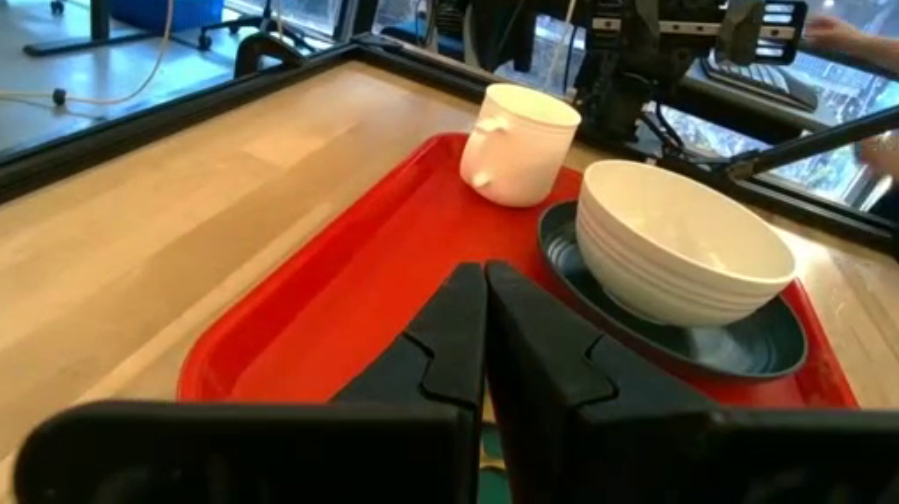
In this picture, how far from the camera is the mug?
=> approx. 19.0 in
Quick check: the mug wider than 7 in?
=> no
